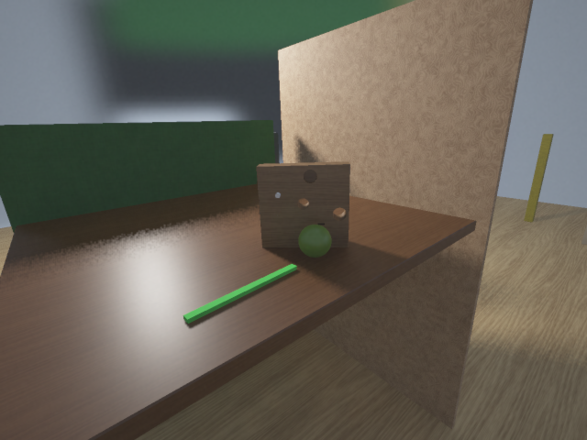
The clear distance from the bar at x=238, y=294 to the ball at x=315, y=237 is 3.8 cm.
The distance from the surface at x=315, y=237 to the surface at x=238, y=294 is 18.2 cm.
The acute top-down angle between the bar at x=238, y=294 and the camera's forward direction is 46°.
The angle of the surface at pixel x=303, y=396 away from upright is 90°.
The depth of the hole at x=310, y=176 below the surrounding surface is 1.2 cm.
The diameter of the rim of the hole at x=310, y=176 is 2.8 cm.
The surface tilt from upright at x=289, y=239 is 0°.
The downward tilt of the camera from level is 18°.
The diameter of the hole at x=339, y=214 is 2.9 cm.
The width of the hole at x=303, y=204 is 2.4 cm.
